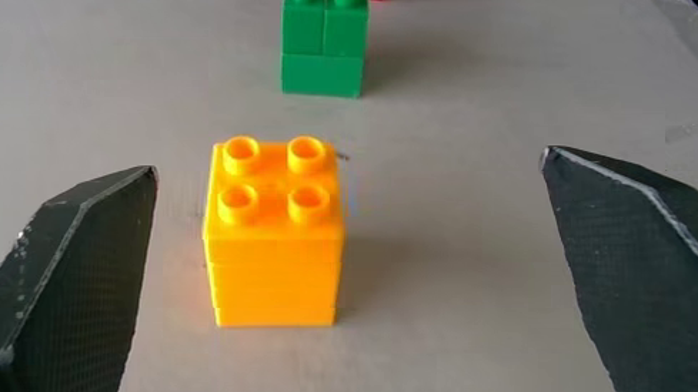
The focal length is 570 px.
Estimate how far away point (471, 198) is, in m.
0.18
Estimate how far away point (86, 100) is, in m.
0.22
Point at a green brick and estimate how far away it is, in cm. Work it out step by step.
Position in the image: (320, 76)
Opposite edges: (281, 73), (362, 77)
Apparent span = sqrt((362 - 281)**2 + (77 - 73)**2) = 81 px
True span ~ 3.1 cm
Distance = focal length * true span / apparent span = 570 * 3.1 / 81 = 21.8 cm
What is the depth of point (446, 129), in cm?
20.8
